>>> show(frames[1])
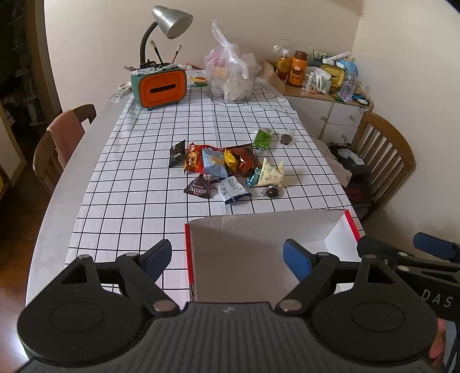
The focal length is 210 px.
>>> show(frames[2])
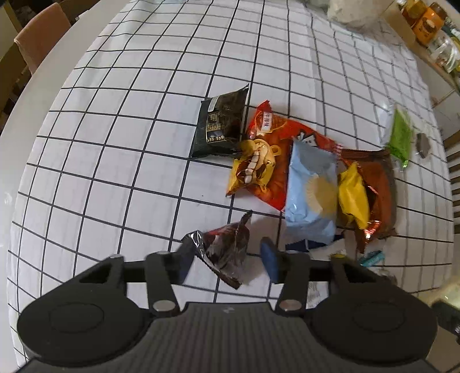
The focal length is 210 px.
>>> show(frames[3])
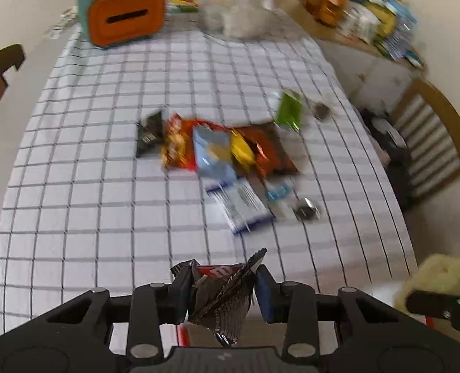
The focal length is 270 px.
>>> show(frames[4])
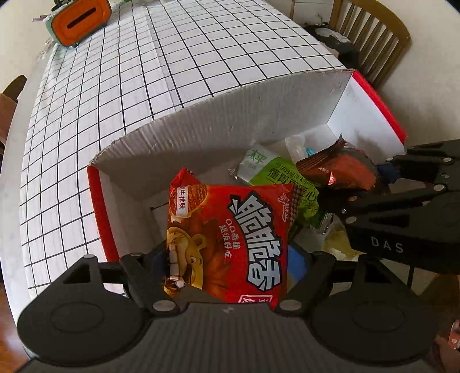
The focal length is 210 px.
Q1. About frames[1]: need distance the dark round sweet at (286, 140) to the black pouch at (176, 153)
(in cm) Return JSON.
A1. {"estimate_cm": 34.5}

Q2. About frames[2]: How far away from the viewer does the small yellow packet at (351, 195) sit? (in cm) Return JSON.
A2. {"estimate_cm": 16.1}

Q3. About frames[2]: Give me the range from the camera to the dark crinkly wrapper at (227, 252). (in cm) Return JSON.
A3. {"estimate_cm": 14.1}

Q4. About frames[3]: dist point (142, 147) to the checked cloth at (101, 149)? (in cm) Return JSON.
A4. {"estimate_cm": 7.3}

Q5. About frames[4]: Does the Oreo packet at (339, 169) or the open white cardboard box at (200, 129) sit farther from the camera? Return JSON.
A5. {"estimate": "open white cardboard box"}

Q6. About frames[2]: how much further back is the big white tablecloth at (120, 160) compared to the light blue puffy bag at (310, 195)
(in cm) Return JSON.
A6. {"estimate_cm": 3.6}

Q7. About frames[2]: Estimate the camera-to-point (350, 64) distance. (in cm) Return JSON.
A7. {"estimate_cm": 27.1}

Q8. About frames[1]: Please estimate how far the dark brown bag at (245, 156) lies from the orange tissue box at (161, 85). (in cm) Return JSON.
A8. {"estimate_cm": 43.9}

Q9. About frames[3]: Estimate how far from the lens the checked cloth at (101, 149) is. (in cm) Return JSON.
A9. {"estimate_cm": 38.0}

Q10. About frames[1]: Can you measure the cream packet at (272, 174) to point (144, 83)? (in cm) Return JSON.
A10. {"estimate_cm": 53.8}

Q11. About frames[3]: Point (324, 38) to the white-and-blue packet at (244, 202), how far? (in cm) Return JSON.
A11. {"estimate_cm": 67.2}

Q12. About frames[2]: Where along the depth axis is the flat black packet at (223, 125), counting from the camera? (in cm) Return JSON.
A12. {"estimate_cm": 17.4}

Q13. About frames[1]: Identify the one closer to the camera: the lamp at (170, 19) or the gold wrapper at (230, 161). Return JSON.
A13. {"estimate": "gold wrapper"}

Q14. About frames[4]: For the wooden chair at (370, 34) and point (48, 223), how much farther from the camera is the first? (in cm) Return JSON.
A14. {"estimate_cm": 36.5}

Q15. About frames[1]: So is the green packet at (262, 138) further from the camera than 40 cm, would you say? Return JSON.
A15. {"estimate": true}

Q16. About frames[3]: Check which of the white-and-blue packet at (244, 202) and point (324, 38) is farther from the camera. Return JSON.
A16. {"estimate": "point (324, 38)"}

